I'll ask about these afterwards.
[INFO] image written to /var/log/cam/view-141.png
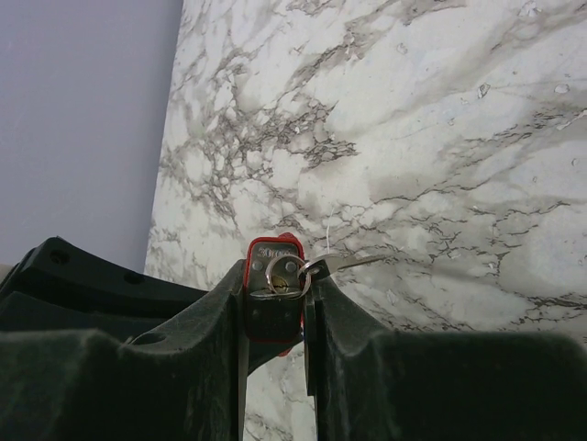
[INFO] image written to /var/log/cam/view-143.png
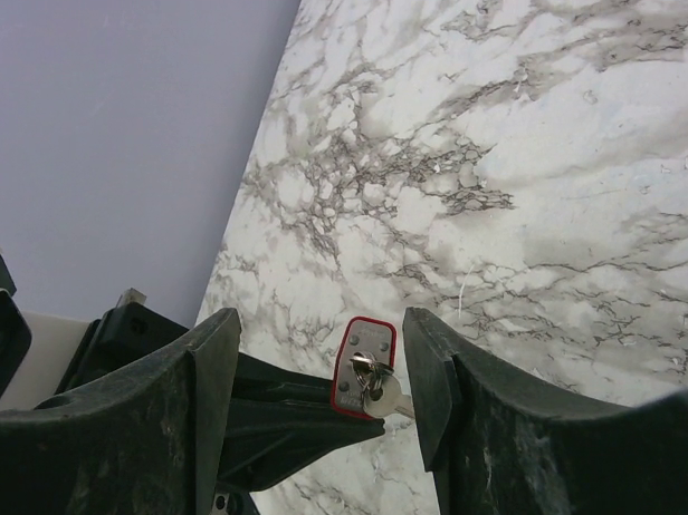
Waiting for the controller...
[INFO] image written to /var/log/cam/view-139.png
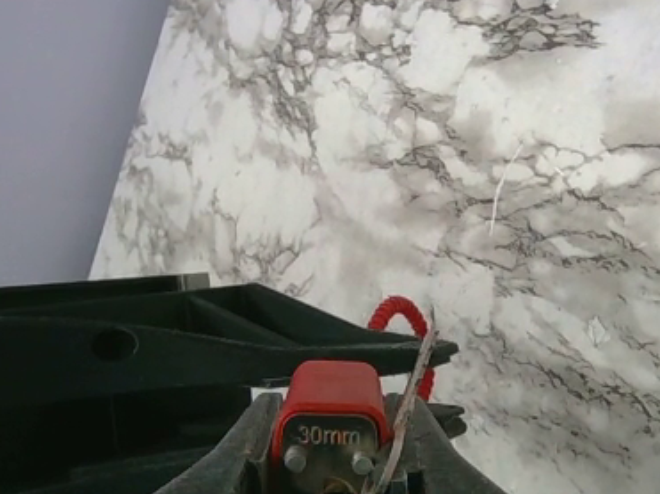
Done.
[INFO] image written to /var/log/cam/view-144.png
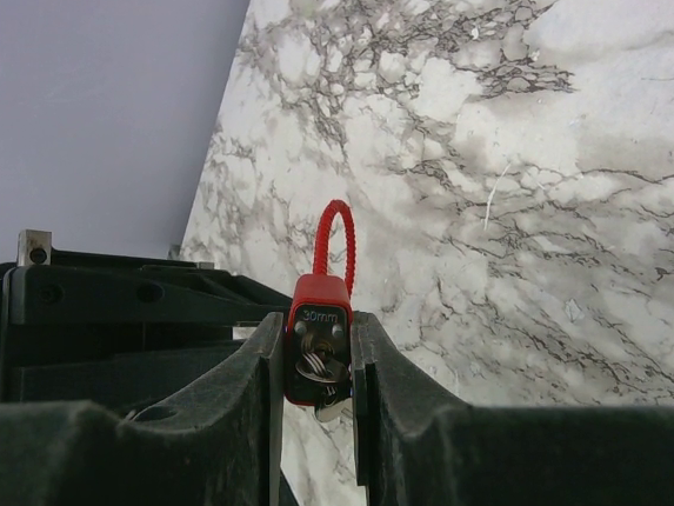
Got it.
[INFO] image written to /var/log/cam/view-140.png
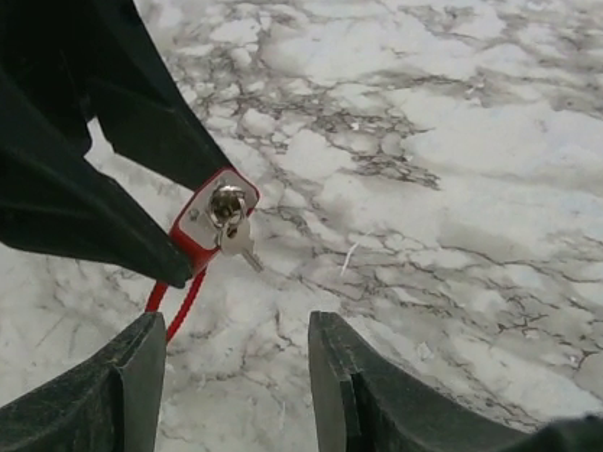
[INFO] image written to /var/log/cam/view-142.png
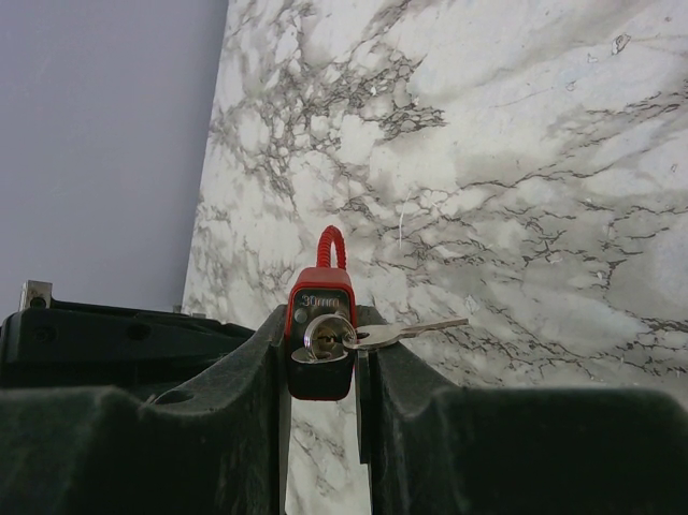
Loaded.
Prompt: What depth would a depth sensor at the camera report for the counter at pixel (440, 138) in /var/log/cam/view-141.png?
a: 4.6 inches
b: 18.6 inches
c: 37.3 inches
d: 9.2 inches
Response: d

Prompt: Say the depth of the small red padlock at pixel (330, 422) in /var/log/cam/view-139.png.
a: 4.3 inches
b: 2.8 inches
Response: a

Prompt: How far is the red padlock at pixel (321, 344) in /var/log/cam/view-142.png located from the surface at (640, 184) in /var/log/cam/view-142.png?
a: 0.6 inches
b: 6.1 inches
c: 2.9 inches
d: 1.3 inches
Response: b

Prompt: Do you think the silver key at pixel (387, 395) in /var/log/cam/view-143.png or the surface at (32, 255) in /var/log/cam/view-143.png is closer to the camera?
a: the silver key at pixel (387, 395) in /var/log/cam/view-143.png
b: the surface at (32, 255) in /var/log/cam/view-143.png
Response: a

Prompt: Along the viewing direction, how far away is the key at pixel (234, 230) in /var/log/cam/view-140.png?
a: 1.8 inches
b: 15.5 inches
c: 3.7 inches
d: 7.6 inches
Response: d

